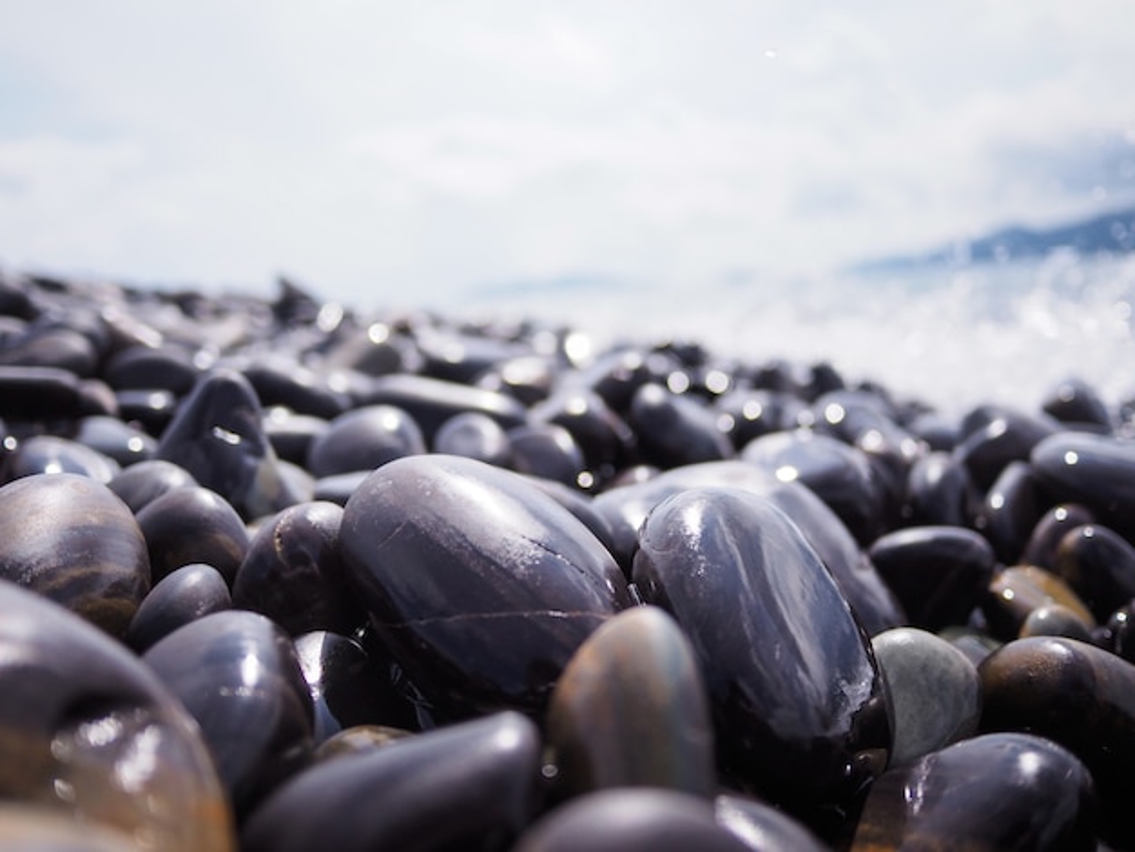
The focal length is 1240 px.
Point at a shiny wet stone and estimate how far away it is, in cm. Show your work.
Pixel: (769, 644)
Edge pixels: (686, 492), (849, 796)
Size in the image = √((849 - 686)² + (796 - 492)²) = 345 px
Actual size ≈ 8.0 cm
Depth = focal length × actual size / size in the image = 1240 × 8.0 / 345 = 28.8 cm
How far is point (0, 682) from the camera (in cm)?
21.4
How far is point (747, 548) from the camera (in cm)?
30.0
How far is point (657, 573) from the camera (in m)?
0.298
